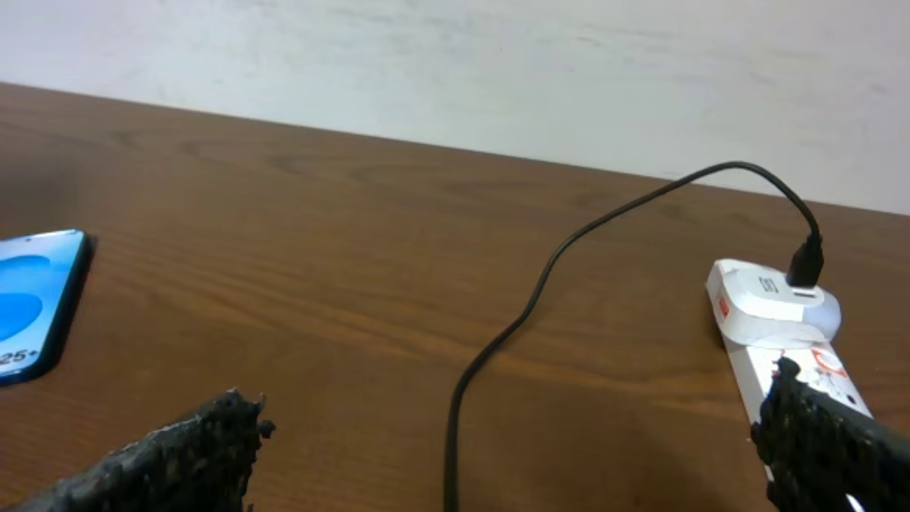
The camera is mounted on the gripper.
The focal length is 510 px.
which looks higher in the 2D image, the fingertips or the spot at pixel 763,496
the fingertips
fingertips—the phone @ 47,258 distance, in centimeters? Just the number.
42.0
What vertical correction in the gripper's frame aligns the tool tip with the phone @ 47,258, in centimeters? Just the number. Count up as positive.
-8.4
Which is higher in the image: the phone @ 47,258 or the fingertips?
the phone @ 47,258
